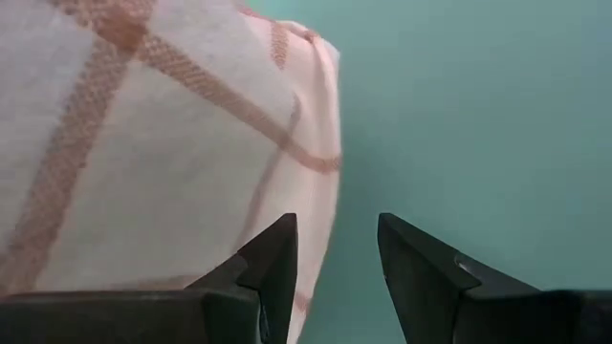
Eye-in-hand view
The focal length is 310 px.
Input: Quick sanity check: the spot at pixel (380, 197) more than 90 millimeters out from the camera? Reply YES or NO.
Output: YES
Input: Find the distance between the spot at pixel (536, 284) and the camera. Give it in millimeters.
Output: about 110 millimeters
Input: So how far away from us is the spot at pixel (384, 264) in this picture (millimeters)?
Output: about 96 millimeters
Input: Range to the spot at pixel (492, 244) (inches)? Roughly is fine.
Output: about 5 inches
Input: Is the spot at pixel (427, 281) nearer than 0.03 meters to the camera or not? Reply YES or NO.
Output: NO
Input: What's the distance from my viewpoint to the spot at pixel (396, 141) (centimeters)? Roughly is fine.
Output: about 16 centimeters
